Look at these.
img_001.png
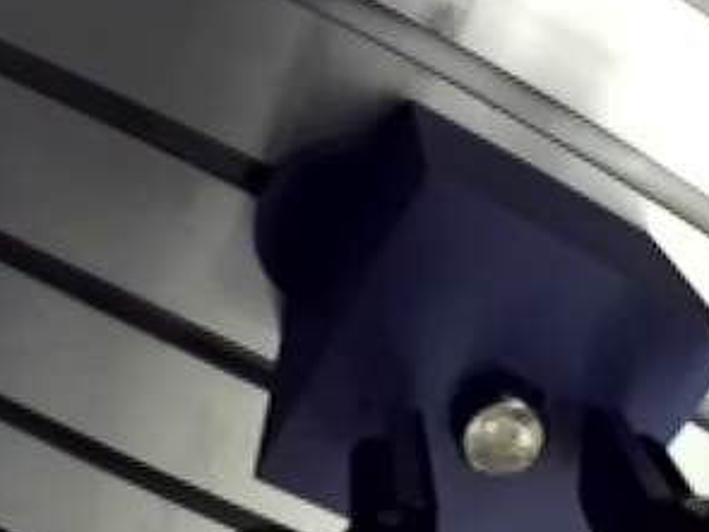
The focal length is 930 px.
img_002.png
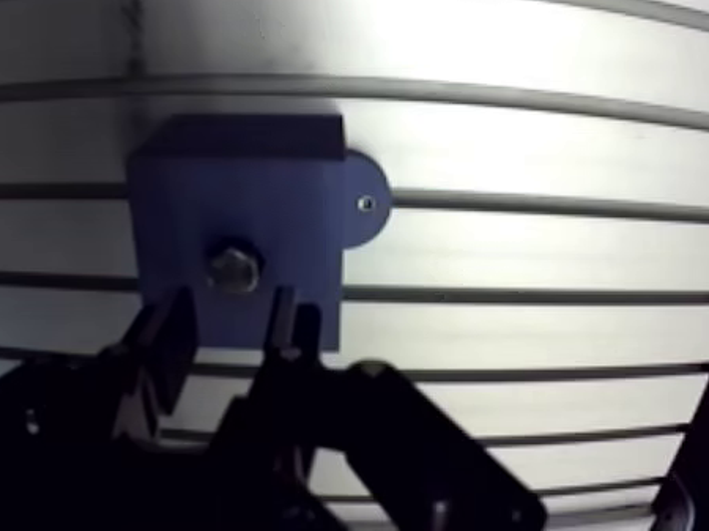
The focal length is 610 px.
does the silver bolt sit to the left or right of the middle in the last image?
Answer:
Left.
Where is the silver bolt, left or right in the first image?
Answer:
Right.
